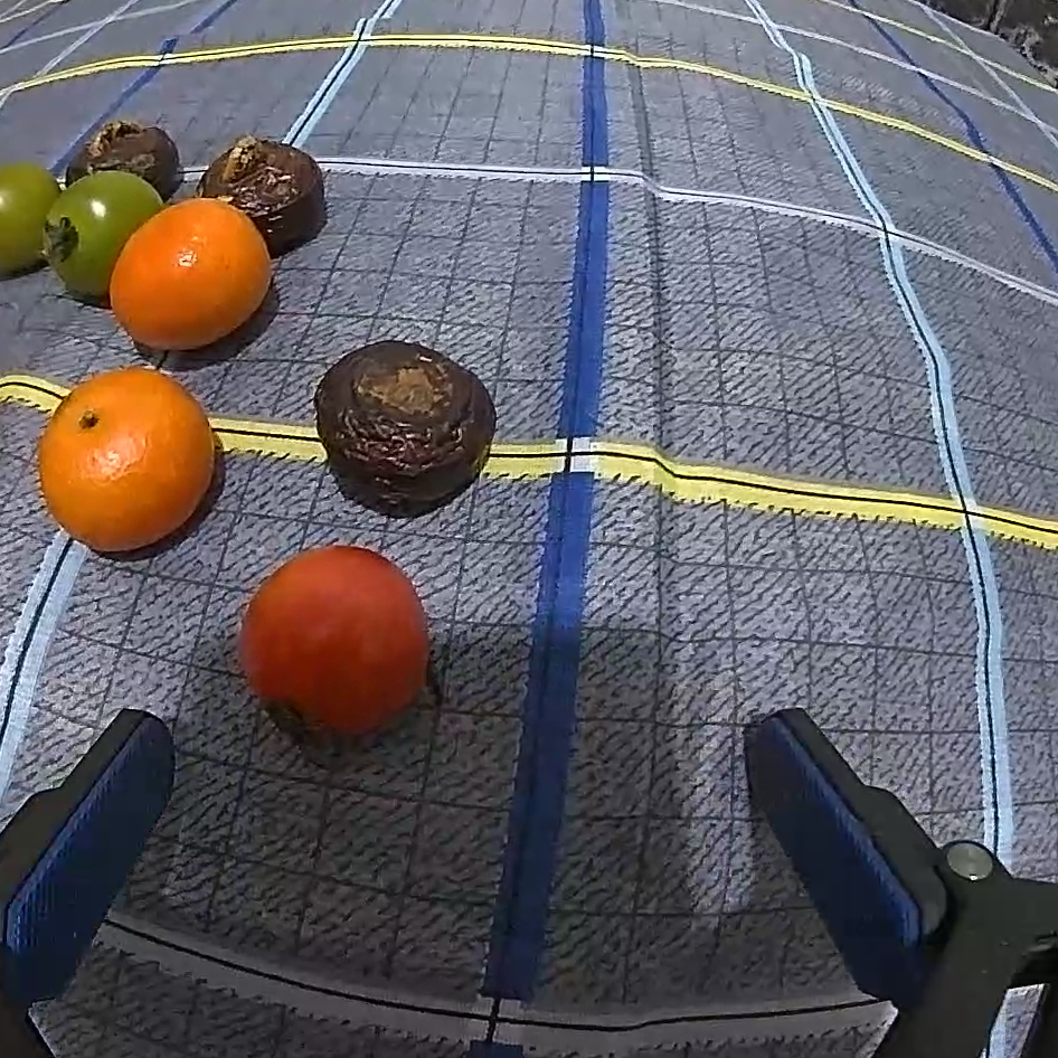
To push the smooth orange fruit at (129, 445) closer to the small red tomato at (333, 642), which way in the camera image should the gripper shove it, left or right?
Right

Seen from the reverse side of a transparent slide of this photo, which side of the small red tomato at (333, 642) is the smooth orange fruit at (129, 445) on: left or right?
Right

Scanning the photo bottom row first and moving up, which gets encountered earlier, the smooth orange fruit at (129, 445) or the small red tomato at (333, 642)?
The small red tomato

